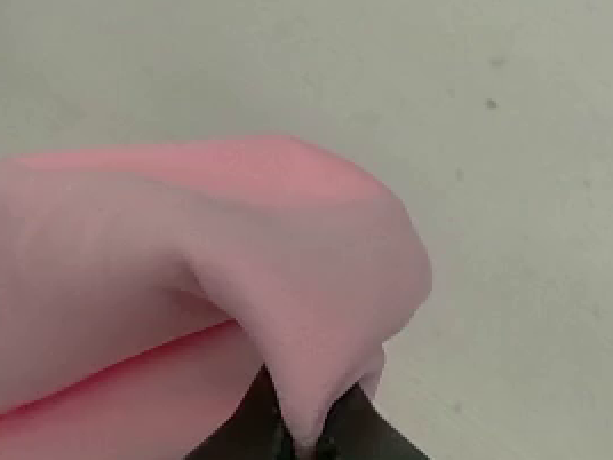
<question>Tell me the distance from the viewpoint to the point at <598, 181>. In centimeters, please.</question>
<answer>About 50.9 cm from the camera.</answer>
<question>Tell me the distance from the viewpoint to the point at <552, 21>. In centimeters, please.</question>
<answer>About 53.1 cm from the camera.</answer>
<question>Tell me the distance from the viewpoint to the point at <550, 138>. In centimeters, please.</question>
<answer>About 51.4 cm from the camera.</answer>
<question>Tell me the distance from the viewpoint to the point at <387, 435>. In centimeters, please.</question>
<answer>About 10.3 cm from the camera.</answer>
